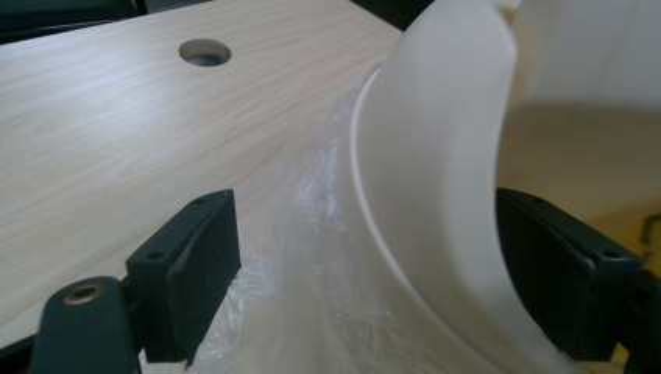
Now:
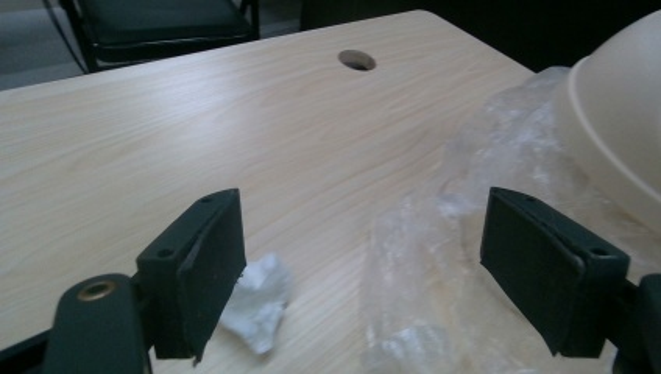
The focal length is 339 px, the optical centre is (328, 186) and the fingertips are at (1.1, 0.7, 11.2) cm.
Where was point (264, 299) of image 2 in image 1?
out of view
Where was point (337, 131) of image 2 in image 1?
[151, 159]
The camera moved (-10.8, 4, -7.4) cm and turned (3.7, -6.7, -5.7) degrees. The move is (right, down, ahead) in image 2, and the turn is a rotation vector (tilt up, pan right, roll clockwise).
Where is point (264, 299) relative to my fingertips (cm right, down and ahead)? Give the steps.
Same point in image 1: out of view, so can't triangulate
Depth by eye ≈ 19.0 cm
Right of the camera = (x - centre x) * depth / focal length = (264 - 328) * 19.0 / 339 = -3.6 cm
Down from the camera = (y - centre y) * depth / focal length = (299 - 186) * 19.0 / 339 = 6.3 cm
Offset = (right, down, depth) - fingertips = (-3.6, 6.3, 19.0) - (1.1, 0.7, 11.2) = (-4.7, 5.6, 7.8) cm
If I closed now, would that point be between the fingertips? no
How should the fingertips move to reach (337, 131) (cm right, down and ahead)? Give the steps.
Same point in image 1: (151, 159)
Lens distortion: small
Without the rotation = (151, 159) rotated by (-3.7, 6.7, 5.7) degrees = (202, 167)
Disparity in x = 202 - 337 = -135 px
Pixels from centre = 202 - 328 = -126 px
Depth = (focal length * move right - pixels from centre * move ahead) / disparity = (339 * (-10.8) - (-126) * (-7.4)) / (-135) = (-3661.2 - 932.4) / (-135) = -4593.6 / (-135) = 34.0 cm
Right of the camera = (x - centre x) * depth / focal length = (337 - 328) * 34.0 / 339 = 0.9 cm
Down from the camera = (y - centre y) * depth / focal length = (131 - 186) * 34.0 / 339 = -5.5 cm
Offset = (right, down, depth) - fingertips = (0.9, -5.5, 34.0) - (1.1, 0.7, 11.2) = (-0.2, -6.2, 22.8) cm
If I closed now, would that point be between the fingertips? no
